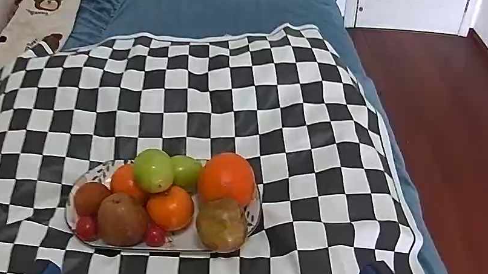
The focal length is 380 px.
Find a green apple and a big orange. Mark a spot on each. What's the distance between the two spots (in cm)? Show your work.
Green apple: pixel (152, 166), depth: about 47.3 cm
Big orange: pixel (226, 175), depth: about 48.5 cm
Difference across the image: about 9.6 cm
Depth difference = 48.5 - 47.3 = 1.2 cm
Straight-line distance = sqrt(difference across the image^2 + depth difference^2) = sqrt(9.6^2 + 1.2^2) = 9.7 cm
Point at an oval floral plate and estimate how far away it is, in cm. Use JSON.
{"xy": [186, 240], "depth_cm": 49.2}
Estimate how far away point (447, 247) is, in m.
1.191
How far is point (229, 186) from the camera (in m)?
0.481
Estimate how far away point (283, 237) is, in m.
0.464
